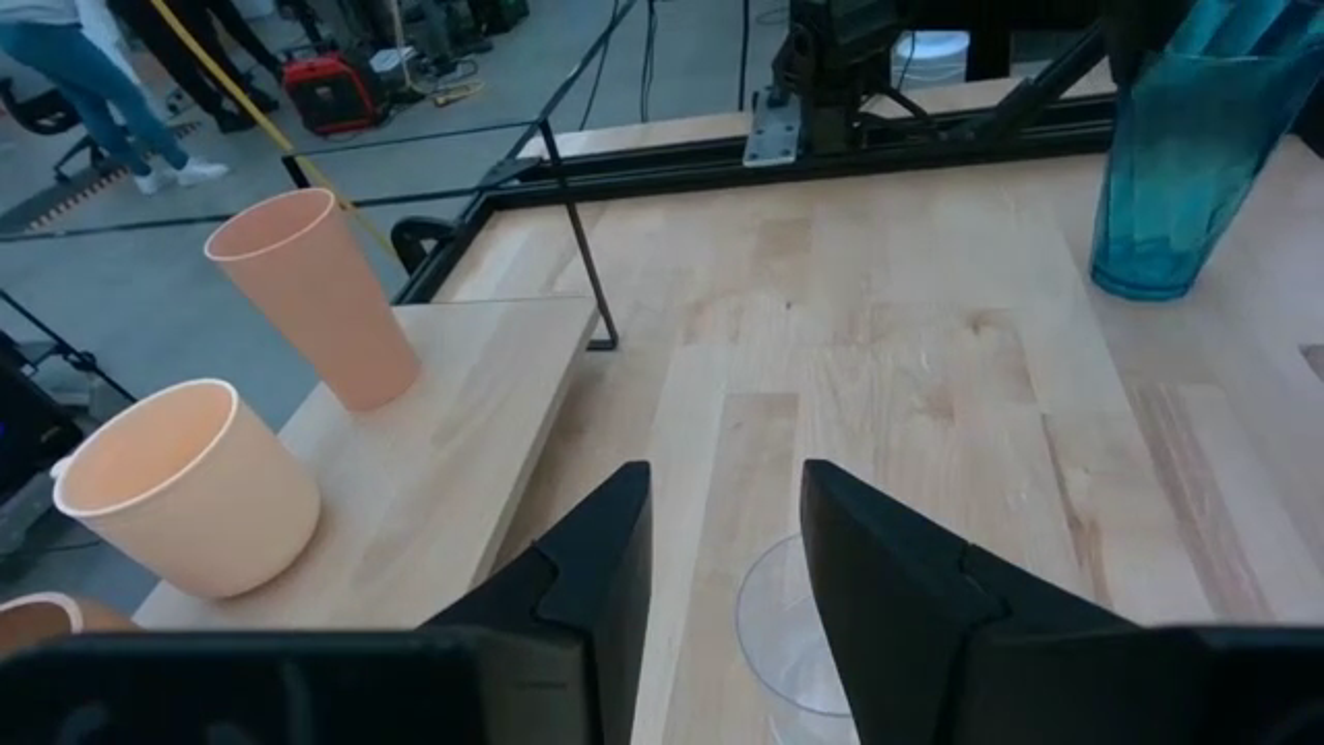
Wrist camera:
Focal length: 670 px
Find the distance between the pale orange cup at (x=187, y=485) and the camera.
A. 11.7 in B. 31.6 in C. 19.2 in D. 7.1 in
A
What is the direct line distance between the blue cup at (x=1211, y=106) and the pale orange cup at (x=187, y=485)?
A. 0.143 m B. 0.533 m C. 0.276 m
B
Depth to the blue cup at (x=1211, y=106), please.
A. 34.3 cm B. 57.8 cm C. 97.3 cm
A
